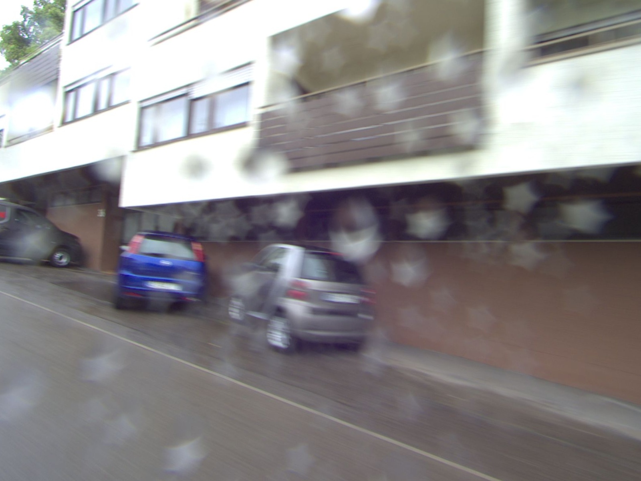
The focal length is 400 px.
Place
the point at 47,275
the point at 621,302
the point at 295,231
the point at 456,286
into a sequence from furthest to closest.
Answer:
the point at 47,275, the point at 295,231, the point at 456,286, the point at 621,302

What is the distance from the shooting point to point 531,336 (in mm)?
6321

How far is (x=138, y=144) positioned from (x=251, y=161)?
406cm

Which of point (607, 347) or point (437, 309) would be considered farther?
point (437, 309)

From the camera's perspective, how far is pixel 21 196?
1750 centimetres

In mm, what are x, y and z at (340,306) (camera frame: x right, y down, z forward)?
(290, 935, 5818)

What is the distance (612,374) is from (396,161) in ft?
14.0

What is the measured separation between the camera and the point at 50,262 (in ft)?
44.3

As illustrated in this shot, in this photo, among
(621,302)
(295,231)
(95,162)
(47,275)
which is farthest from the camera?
(95,162)

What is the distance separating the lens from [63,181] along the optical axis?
553 inches

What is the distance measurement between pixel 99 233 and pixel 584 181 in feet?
46.2

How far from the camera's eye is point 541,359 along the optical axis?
20.3 feet

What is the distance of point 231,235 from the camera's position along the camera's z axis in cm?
1028

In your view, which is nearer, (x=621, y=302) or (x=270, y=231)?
(x=621, y=302)

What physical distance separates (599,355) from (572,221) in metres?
1.97

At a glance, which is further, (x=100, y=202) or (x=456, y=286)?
(x=100, y=202)

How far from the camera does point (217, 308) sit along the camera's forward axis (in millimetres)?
8549

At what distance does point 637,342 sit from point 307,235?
5.95 metres

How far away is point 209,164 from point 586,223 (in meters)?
6.87

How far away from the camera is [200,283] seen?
23.5 feet

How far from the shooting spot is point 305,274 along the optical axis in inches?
226

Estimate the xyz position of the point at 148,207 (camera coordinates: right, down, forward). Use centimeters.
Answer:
(-446, -81, 1012)

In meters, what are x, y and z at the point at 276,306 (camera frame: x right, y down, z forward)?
(-0.68, 0.97, 5.97)
